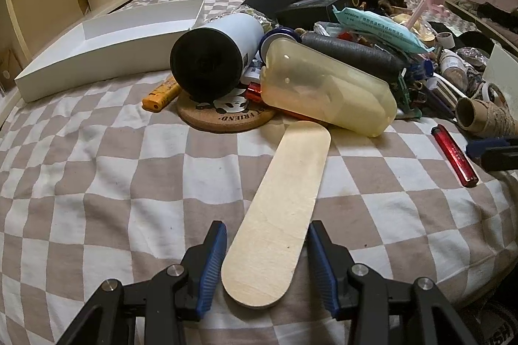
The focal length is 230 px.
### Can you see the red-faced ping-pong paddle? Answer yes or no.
No

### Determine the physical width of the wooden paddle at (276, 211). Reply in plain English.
Around 3.3cm across.

